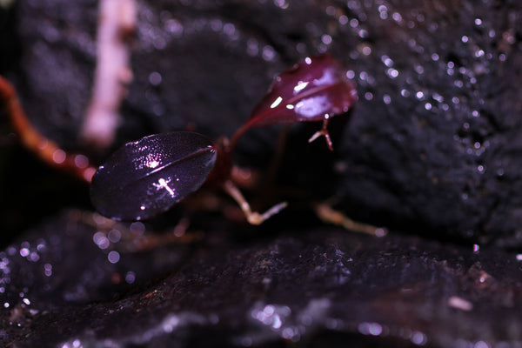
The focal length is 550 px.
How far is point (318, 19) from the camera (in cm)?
8.2
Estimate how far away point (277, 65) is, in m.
0.086
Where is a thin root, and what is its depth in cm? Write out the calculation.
Position in the image: (346, 221)
Opposite edges: (314, 209), (384, 235)
Size in pixels = √((384 − 314)² + (235 − 209)²) = 75 px
Actual size ≈ 1.2 cm
Depth = focal length × actual size / size in pixels = 550 × 1.2 / 75 = 8.8 cm
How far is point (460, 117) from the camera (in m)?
0.077
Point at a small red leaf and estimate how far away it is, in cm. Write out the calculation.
Position in the image: (306, 93)
Opposite edges: (247, 123), (346, 77)
Size in pixels = √((346 − 247)² + (123 − 77)²) = 109 px
Actual size ≈ 1.5 cm
Depth = focal length × actual size / size in pixels = 550 × 1.5 / 109 = 7.6 cm
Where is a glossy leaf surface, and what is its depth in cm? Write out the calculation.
Position in the image: (151, 175)
Opposite edges: (92, 202), (213, 146)
Size in pixels = √((213 − 92)² + (202 − 146)²) = 133 px
Actual size ≈ 1.7 cm
Depth = focal length × actual size / size in pixels = 550 × 1.7 / 133 = 7.0 cm
